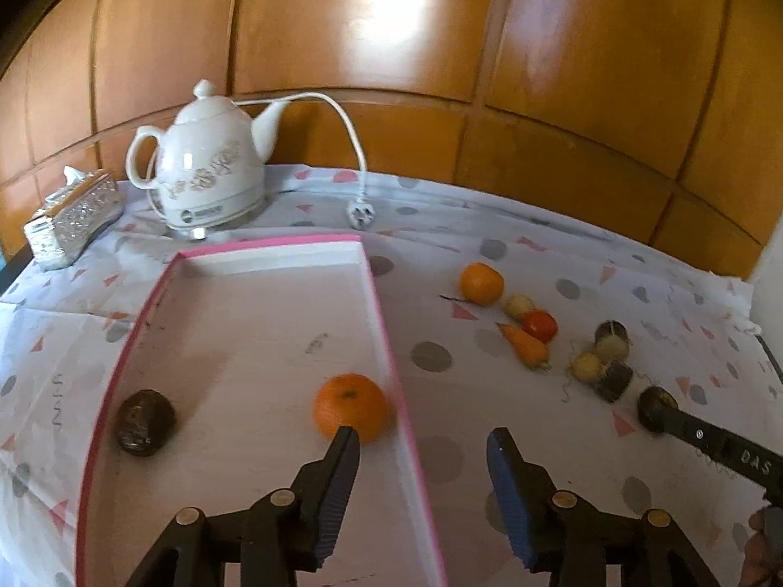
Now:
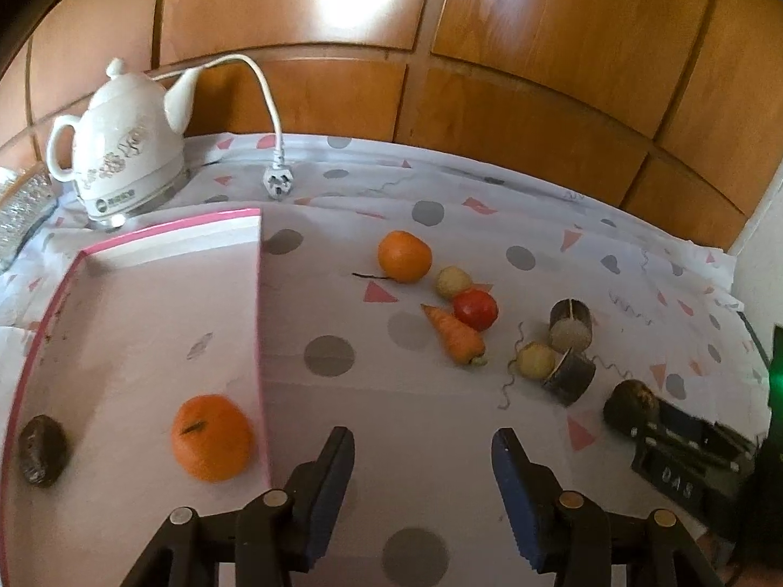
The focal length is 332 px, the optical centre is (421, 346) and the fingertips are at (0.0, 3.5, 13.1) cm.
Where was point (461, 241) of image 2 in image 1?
[520, 273]
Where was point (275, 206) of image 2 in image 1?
[365, 235]
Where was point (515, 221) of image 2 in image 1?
[562, 258]
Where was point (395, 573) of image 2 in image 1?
[495, 521]
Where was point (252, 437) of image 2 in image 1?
[387, 411]
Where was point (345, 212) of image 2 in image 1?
[424, 245]
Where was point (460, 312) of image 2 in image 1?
[528, 329]
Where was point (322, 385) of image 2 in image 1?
[428, 378]
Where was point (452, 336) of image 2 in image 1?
[523, 346]
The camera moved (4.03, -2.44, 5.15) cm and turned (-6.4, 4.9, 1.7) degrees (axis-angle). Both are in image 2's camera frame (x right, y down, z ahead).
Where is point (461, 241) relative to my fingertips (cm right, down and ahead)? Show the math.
In image 1: (520, 273)
Lens distortion: too large to triangulate
Depth by eye ≈ 29.8 cm
Right of the camera ≈ 3.8 cm
Down from the camera ≈ -9.8 cm
Offset = (right, down, depth) − fingertips = (3.8, -9.8, 29.8) − (0.0, 3.5, 13.1) = (3.8, -13.3, 16.7) cm
Is that point where the fingertips would close? no
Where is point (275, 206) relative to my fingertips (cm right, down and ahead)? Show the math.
In image 1: (365, 235)
Lens distortion: too large to triangulate
Depth by eye ≈ 25.0 cm
Right of the camera ≈ -12.6 cm
Down from the camera ≈ -12.1 cm
Offset = (right, down, depth) − fingertips = (-12.6, -12.1, 25.0) − (0.0, 3.5, 13.1) = (-12.6, -15.6, 11.9) cm
Is that point where the fingertips would close? no
